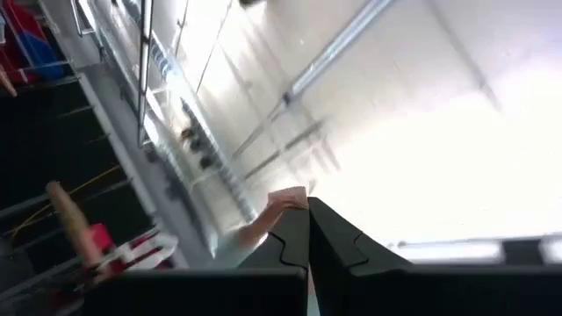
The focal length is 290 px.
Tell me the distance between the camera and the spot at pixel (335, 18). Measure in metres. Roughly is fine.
approx. 2.2 metres
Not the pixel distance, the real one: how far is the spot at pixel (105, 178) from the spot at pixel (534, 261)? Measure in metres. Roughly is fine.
approx. 5.2 metres
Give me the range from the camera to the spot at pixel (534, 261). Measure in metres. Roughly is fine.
approx. 1.0 metres
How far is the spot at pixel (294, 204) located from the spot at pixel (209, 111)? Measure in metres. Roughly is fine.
approx. 4.7 metres
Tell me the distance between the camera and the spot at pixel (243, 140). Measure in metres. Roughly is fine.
approx. 4.1 metres
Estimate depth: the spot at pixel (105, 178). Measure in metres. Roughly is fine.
approx. 4.6 metres
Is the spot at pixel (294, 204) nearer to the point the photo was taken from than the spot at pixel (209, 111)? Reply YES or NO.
YES
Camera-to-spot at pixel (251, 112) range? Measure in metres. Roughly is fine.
approx. 3.7 metres
